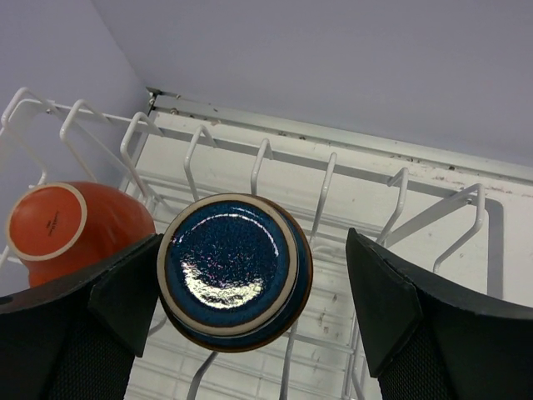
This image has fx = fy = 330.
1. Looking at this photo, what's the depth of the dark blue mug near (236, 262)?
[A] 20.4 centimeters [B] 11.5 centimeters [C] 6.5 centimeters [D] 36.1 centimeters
[B] 11.5 centimeters
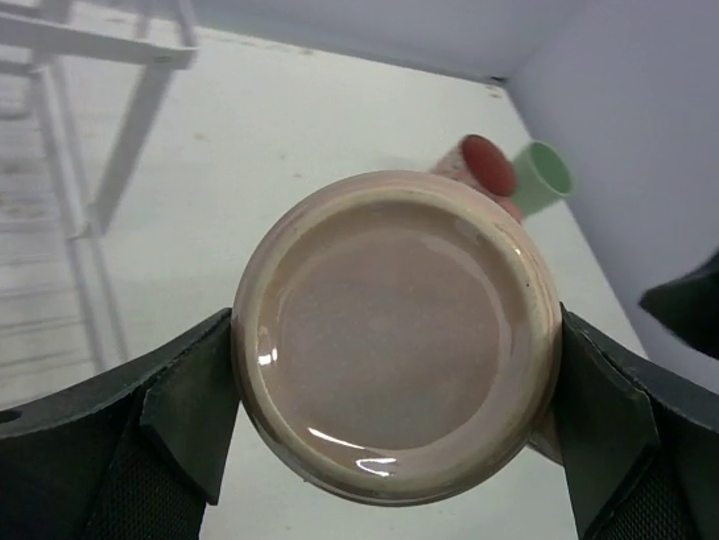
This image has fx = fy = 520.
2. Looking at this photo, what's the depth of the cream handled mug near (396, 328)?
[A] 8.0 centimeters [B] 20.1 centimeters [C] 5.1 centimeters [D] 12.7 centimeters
[D] 12.7 centimeters
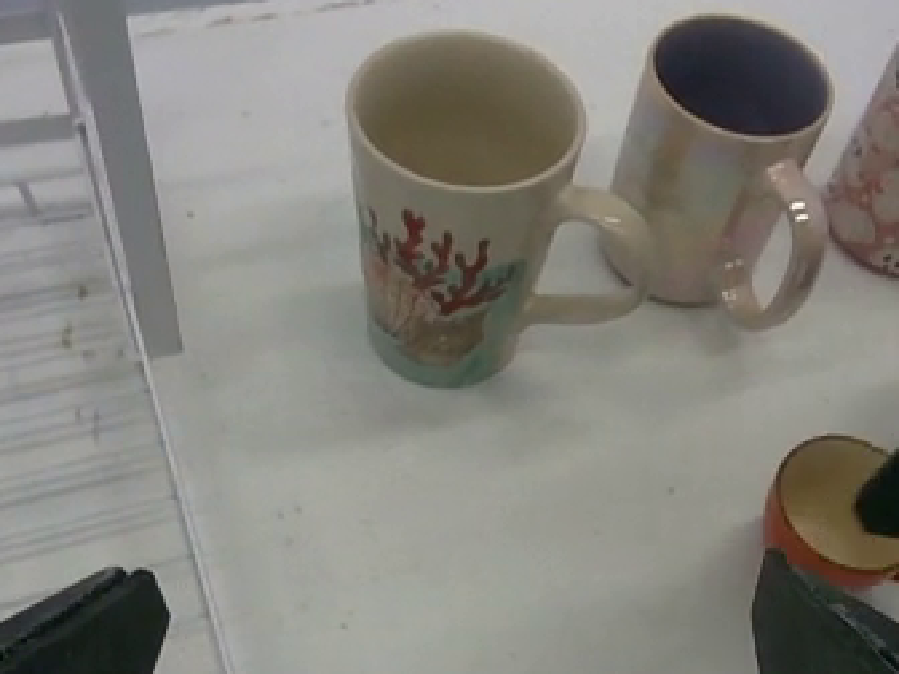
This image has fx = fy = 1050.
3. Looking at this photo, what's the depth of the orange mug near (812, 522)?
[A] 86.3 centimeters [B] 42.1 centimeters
[B] 42.1 centimeters
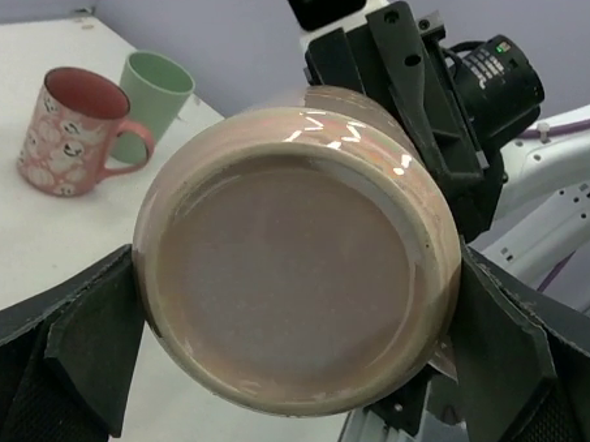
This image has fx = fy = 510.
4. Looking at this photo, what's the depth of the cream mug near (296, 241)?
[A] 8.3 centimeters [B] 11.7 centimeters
[B] 11.7 centimeters
